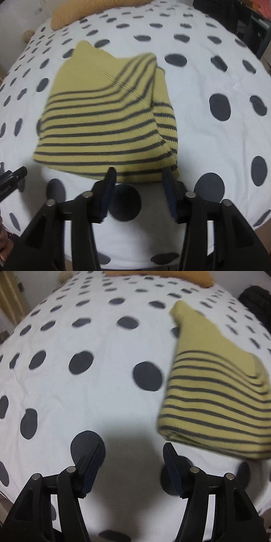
Depth check: is the point at <157, 164> in front of the point at <48, 107> from the camera's point of view?
yep

Is it the point at <154, 214> or the spotted bedspread at <212, 129> that's closer to the camera?
the point at <154, 214>

What's the depth of the sweater at <106, 116> in this frame? No need to be exact. Don't use digits.
nineteen centimetres

How far is the point at <197, 171> from where the picture was taken? No need to be exact. Don't use digits.
nineteen centimetres

How far away from the viewer does the point at <46, 169> sit? No need to be exact. Don't use digits.
twenty-three centimetres

